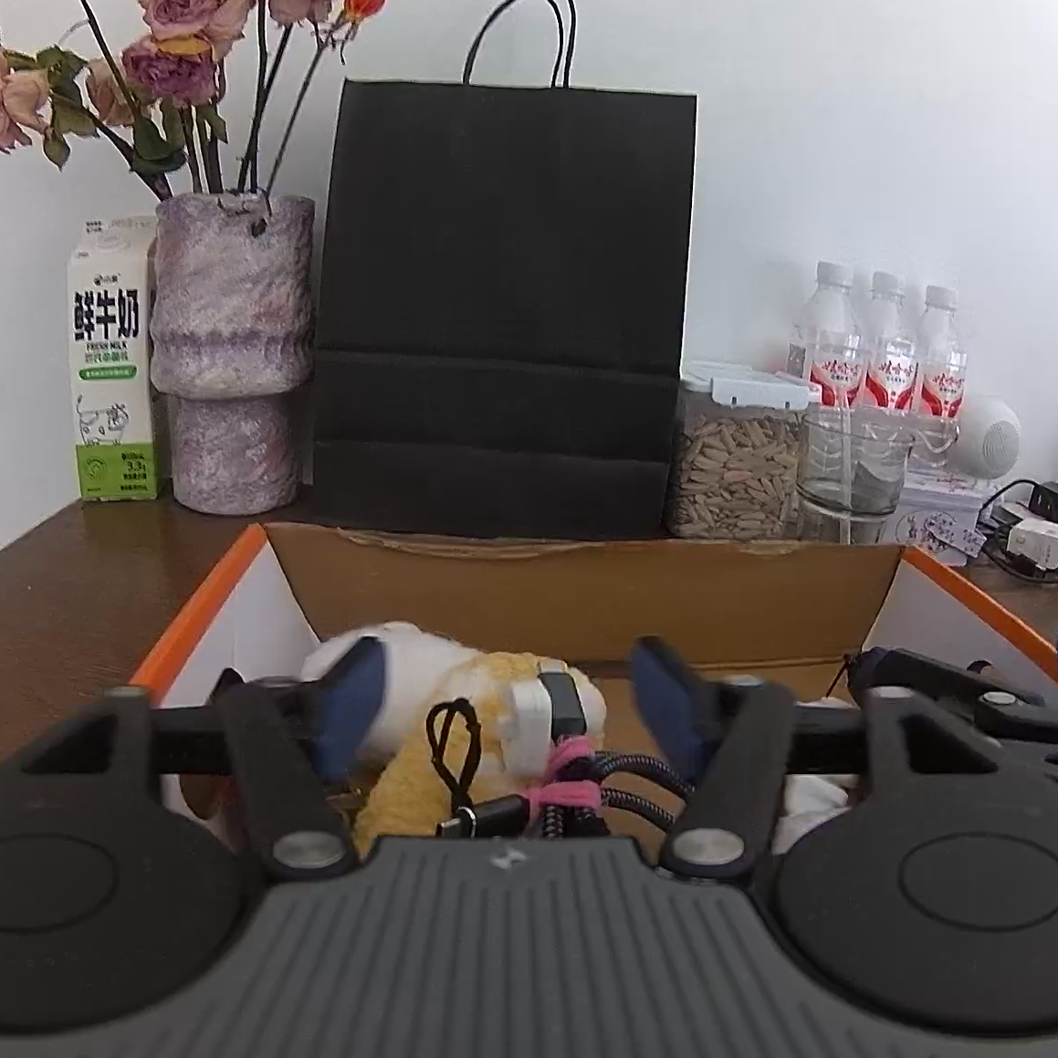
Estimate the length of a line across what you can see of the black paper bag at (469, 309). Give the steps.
True size ≈ 25.4 cm
Edge pixels: (319, 300), (683, 323)
Size in pixels = √((683 - 319)² + (323 - 300)²) = 365 px
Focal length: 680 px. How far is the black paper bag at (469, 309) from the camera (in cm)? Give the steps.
Distance from the camera = focal length · true size / size in pixels = 680 · 25.4 / 365 = 47.3 cm
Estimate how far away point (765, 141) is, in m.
0.522
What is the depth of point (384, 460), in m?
0.482
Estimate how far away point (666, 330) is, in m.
0.456
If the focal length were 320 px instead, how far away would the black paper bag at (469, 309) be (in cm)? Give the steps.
Distance from the camera = focal length · true size / size in pixels = 320 · 25.4 / 365 = 22.3 cm
